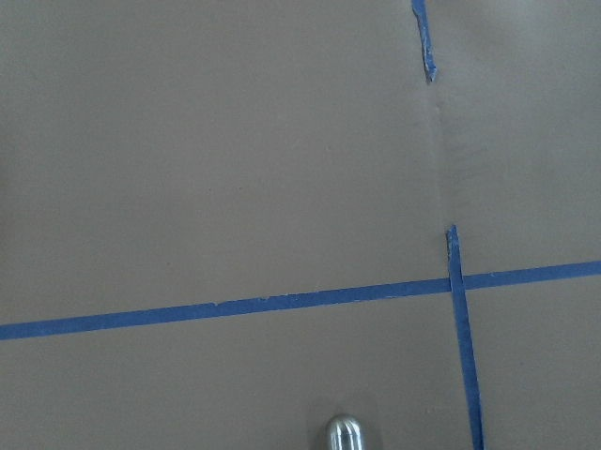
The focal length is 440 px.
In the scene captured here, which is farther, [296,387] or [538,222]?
[538,222]

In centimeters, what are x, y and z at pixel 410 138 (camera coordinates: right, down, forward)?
(7.9, -6.4, 31.5)

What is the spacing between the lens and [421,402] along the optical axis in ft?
0.968

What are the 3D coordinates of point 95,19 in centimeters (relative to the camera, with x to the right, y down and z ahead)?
(-14.8, -15.0, 31.3)

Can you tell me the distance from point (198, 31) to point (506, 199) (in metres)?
0.253

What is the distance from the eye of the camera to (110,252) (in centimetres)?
29.5

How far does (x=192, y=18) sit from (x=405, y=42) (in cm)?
15.7

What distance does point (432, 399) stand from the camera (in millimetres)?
296

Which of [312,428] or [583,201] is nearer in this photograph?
[312,428]

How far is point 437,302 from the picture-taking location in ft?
0.994

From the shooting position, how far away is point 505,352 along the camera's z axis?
0.302 m

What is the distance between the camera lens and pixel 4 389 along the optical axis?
0.282m

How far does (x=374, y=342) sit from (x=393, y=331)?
0.016 m

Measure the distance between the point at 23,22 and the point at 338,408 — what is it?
0.349 metres

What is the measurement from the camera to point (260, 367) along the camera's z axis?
292mm

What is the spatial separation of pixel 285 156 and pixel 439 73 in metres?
0.130

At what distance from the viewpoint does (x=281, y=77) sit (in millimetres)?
315

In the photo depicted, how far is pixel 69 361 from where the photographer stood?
0.286m

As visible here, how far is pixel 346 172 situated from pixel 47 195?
206 mm

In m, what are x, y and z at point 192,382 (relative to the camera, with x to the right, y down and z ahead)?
(-0.071, 0.103, 0.289)
